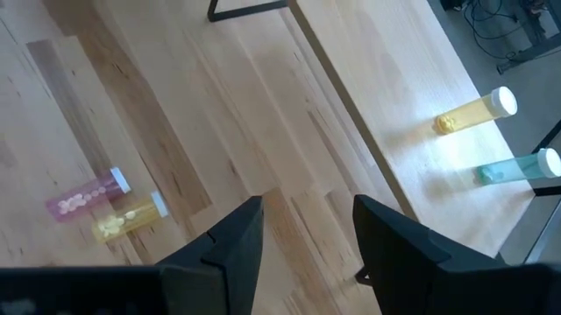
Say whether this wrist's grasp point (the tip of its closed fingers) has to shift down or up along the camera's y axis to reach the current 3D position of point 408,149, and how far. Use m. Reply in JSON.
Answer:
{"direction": "up", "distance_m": 0.026}

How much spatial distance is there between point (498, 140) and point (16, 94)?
515mm

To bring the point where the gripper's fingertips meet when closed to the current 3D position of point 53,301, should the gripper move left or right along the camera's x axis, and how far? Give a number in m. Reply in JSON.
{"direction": "left", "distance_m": 0.040}

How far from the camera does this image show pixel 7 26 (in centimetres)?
27.4

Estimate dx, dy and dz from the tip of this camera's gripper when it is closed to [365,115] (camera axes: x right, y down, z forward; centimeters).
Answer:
(5.9, -5.5, 14.2)

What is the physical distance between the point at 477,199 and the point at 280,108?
253 mm

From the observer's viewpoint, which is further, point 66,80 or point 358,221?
point 66,80

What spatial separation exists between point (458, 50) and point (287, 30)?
7.919ft

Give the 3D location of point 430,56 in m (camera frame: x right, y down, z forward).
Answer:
(0.163, -0.114, 0.318)

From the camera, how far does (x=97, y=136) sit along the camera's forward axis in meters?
0.285

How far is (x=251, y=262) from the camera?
3.24 inches

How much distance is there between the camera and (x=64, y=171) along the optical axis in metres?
0.265

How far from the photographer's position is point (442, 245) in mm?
66

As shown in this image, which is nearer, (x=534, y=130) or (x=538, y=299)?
(x=538, y=299)

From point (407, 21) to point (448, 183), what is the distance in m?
0.182

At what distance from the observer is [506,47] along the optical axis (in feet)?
8.664

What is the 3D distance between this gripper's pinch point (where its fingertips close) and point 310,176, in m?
0.277

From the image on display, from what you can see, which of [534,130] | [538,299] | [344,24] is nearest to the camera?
[538,299]

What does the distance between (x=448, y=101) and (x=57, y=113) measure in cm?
40.5

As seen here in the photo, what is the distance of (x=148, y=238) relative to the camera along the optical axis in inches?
11.11

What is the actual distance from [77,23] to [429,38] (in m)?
0.391

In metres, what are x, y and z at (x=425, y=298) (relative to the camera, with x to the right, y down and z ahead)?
(0.031, 0.031, 0.062)

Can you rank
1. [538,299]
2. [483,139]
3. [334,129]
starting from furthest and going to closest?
[334,129] → [483,139] → [538,299]

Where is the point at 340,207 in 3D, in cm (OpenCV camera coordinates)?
(7.5, 7.0, 39.4)

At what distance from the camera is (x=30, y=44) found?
278mm

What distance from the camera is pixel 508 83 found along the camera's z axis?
8.271 feet
